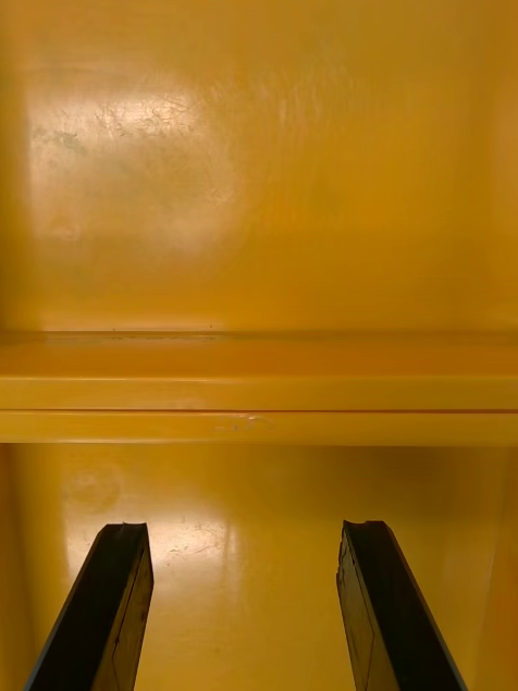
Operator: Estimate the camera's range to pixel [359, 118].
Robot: Depth: 8.3 inches.
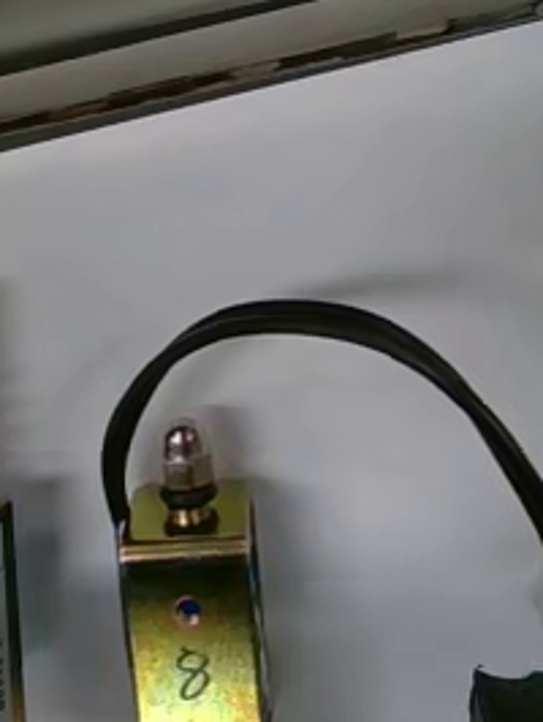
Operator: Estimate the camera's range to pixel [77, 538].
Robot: Depth: 4.9 inches.
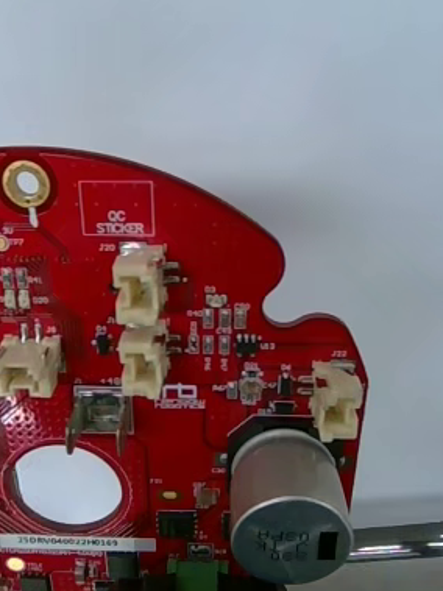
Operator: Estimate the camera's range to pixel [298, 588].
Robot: Depth: 7.1 inches.
